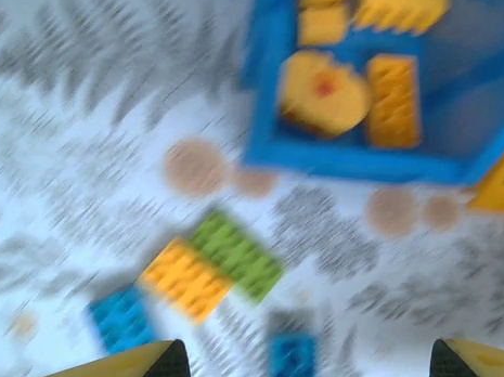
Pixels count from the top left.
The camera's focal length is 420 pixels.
Scanning the photo from the right edge inward, does the blue brick at 292,350 show up later than the orange-yellow lego at 179,274?
=> no
With y measured upward from the image's bottom edge, which of the orange-yellow lego at 179,274 or the blue brick at 292,350 comes first when sorting by y descending?
=> the orange-yellow lego
If some code reports x(the blue lego at 118,315) < x(the blue brick at 292,350) for this photo, which way across the image, left or right, does its x-axis run?
=> right
